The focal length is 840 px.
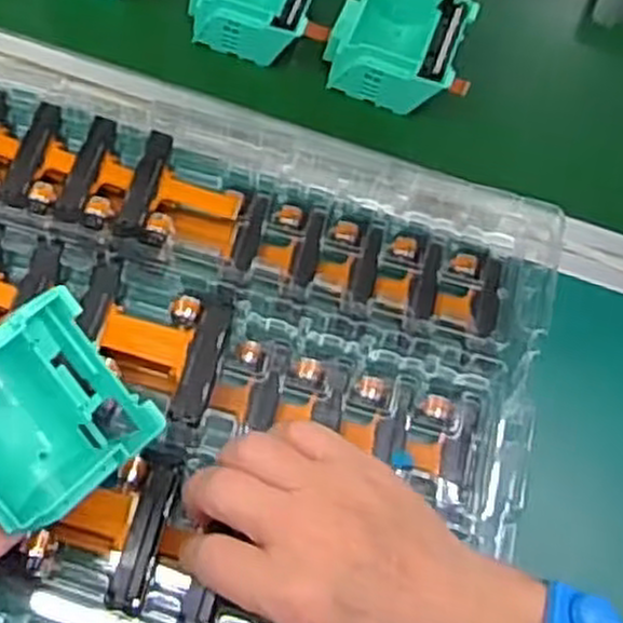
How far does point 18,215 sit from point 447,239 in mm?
234

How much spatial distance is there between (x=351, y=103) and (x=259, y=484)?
29.2 centimetres

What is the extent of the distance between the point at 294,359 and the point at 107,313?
0.099 m

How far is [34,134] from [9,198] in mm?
42

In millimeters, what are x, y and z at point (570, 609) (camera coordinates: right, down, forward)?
(93, 107, 326)

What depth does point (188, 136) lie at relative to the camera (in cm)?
46.8

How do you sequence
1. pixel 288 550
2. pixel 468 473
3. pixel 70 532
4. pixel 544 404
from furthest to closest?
1. pixel 544 404
2. pixel 468 473
3. pixel 70 532
4. pixel 288 550

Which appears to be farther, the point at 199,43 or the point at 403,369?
the point at 199,43

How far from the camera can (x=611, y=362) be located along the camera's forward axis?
62.9 centimetres

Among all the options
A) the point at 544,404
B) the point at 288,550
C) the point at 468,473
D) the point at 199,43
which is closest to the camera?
the point at 288,550

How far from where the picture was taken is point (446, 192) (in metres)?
0.468

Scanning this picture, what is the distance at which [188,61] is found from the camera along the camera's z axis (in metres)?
0.539

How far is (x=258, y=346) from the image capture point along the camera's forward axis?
438 millimetres

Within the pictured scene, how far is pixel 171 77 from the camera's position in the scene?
1.761ft

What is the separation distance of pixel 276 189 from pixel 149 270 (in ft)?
0.294

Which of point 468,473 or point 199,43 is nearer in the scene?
point 468,473

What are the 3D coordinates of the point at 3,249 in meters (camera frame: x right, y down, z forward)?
(-0.160, -0.032, 0.420)

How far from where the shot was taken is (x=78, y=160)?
1.460 feet

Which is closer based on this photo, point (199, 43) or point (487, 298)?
point (487, 298)

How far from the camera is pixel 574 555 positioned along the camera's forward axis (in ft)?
2.239

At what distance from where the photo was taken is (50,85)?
0.467 m

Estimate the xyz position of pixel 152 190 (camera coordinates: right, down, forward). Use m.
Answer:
(-0.086, -0.066, 0.442)

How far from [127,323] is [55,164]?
0.103 metres
